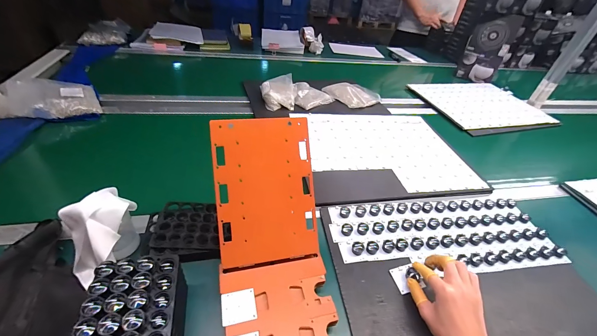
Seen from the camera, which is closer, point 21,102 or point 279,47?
point 21,102

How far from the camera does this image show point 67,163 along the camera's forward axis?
81.7cm

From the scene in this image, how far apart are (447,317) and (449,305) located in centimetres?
1.7

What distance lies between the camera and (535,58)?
1.491 meters

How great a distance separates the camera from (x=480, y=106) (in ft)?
3.516

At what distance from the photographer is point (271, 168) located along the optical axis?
0.437 metres

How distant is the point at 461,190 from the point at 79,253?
78.9 cm

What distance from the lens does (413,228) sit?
1.831ft

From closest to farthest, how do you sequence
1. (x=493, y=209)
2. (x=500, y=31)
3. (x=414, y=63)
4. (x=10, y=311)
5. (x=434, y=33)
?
(x=10, y=311) → (x=493, y=209) → (x=500, y=31) → (x=414, y=63) → (x=434, y=33)

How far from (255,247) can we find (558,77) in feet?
4.378

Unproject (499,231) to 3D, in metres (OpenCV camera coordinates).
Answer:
(0.431, 0.136, 0.571)

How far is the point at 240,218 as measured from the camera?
422 mm

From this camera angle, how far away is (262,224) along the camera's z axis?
0.433 metres

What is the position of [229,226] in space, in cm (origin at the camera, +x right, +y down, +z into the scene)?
(-10.9, 9.2, 42.1)

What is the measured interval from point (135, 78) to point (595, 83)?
267.7cm

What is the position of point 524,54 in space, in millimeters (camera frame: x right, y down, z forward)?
(1262, -634, 1490)

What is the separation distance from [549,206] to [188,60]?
1.484 meters

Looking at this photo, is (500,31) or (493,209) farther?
(500,31)

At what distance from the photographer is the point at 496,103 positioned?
1100mm

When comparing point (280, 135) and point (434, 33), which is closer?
point (280, 135)

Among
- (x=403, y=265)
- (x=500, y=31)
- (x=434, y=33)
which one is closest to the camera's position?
(x=403, y=265)

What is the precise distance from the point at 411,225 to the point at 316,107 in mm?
524

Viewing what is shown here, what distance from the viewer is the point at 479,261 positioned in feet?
1.680
